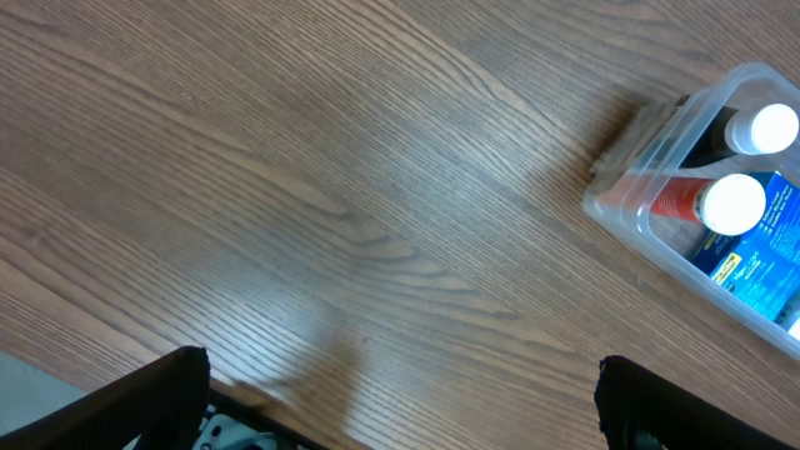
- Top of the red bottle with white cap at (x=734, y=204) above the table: 14.2 cm
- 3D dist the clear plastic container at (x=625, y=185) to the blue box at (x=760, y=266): 16.6 cm
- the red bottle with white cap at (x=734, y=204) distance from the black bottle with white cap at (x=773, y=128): 6.5 cm
